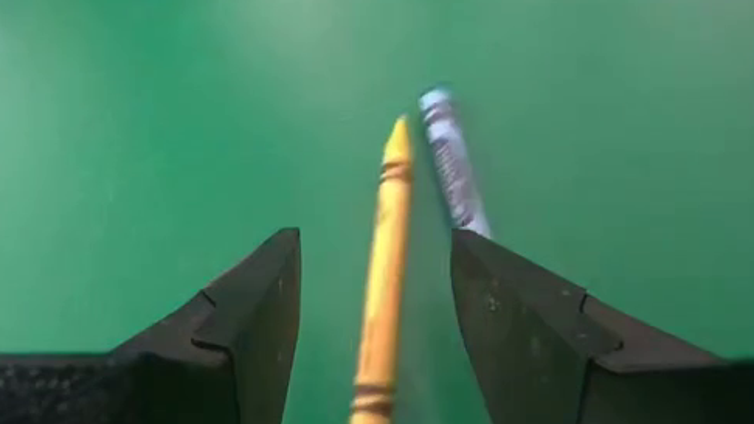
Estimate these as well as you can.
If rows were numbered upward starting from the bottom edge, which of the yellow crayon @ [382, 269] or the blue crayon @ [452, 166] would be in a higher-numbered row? The blue crayon
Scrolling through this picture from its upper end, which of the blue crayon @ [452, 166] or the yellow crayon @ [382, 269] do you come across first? The blue crayon
